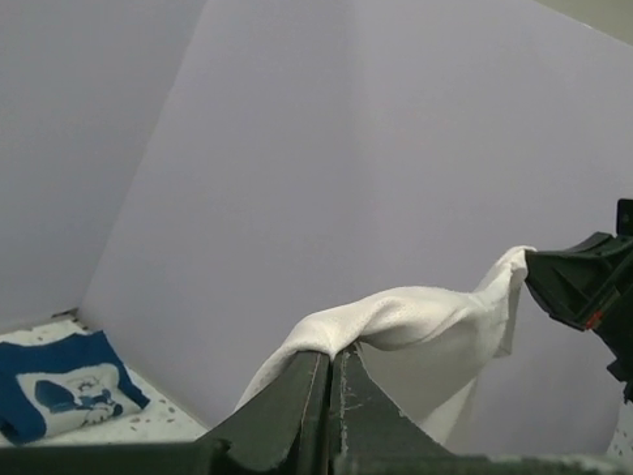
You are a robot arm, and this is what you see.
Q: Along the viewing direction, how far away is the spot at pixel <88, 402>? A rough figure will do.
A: The spot at pixel <88, 402> sits about 33 in away.
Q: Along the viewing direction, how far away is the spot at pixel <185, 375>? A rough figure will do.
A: The spot at pixel <185, 375> sits about 41 in away.
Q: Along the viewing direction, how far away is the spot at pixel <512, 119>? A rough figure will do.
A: The spot at pixel <512, 119> sits about 31 in away.
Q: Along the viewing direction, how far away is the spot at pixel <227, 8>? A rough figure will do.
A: The spot at pixel <227, 8> sits about 39 in away.
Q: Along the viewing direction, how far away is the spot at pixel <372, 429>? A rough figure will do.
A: The spot at pixel <372, 429> sits about 3 in away.
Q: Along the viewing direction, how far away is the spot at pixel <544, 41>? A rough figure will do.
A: The spot at pixel <544, 41> sits about 30 in away.
